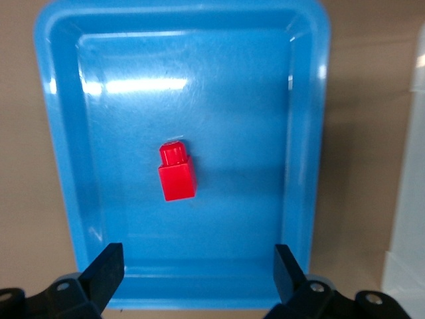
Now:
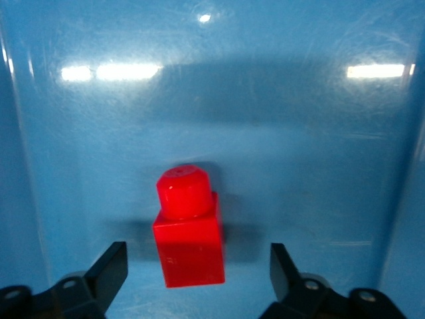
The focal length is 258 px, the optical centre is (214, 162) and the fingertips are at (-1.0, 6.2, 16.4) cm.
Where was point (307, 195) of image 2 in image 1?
[237, 154]
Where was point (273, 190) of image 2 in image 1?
[219, 152]
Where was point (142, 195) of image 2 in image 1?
[151, 159]
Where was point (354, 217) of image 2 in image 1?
[263, 166]
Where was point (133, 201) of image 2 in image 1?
[147, 162]
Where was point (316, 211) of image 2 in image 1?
[243, 163]
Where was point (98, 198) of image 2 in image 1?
[128, 162]
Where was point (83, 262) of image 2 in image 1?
[121, 201]
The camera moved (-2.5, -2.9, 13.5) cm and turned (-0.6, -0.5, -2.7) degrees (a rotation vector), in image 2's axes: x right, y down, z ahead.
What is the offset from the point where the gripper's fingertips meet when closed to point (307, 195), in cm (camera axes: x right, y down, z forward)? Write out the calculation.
Same point in image 1: (237, 154)
Lens distortion: small
Without the rotation = (237, 154) rotated by (0.6, 0.5, 2.7) degrees = (240, 152)
Shift in x = 240 − 307 = -67 px
Pixels from centre = 240 − 214 = 26 px
Depth = (focal length × move right − pixels from centre × move ahead) / shift = (258 × (-2.5) − 26 × 13.5) / (-67) = (-645 − 351) / (-67) = -996 / (-67) = 14.9 cm
Right of the camera = (x − centre x) × depth / focal length = (307 − 214) × 14.9 / 258 = 5.4 cm
Down from the camera = (y − centre y) × depth / focal length = (195 − 162) × 14.9 / 258 = 1.9 cm
From the fingertips = (right, down, depth) − fingertips = (5.4, 1.9, 14.9) − (-1.0, 6.2, 16.4) = (6.4, -4.3, -1.5) cm
Between the fingers? no
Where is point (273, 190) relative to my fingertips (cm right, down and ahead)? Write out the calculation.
Same point in image 1: (219, 152)
Lens distortion: small
Without the rotation = (219, 152) rotated by (0.6, 0.5, 2.7) degrees = (222, 150)
Shift in x = 222 − 273 = -51 px
Pixels from centre = 222 − 214 = 8 px
Depth = (focal length × move right − pixels from centre × move ahead) / shift = (258 × (-2.5) − 8 × 13.5) / (-51) = (-645 − 108) / (-51) = -753 / (-51) = 14.8 cm
Right of the camera = (x − centre x) × depth / focal length = (273 − 214) × 14.8 / 258 = 3.4 cm
Down from the camera = (y − centre y) × depth / focal length = (190 − 162) × 14.8 / 258 = 1.6 cm
From the fingertips = (right, down, depth) − fingertips = (3.4, 1.6, 14.8) − (-1.0, 6.2, 16.4) = (4.4, -4.6, -1.6) cm
Between the fingers? no
